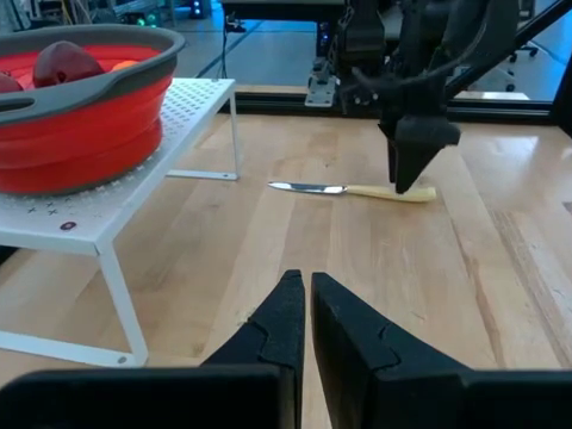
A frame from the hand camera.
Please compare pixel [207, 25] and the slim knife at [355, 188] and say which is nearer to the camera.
The slim knife at [355, 188].
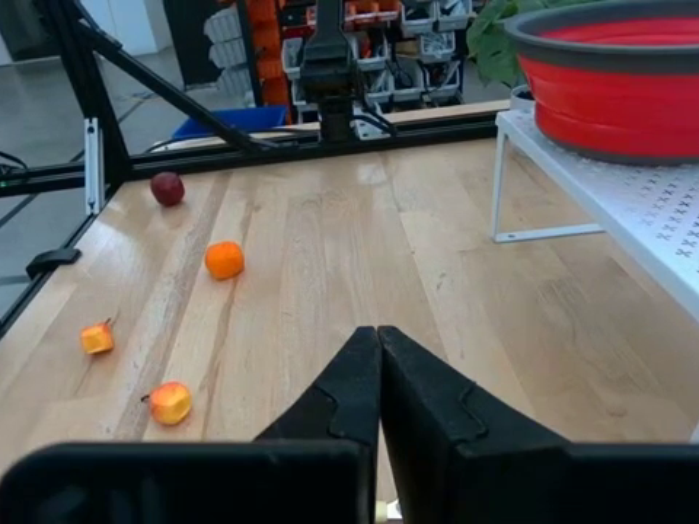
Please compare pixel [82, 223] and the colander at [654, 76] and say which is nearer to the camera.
The colander at [654, 76].
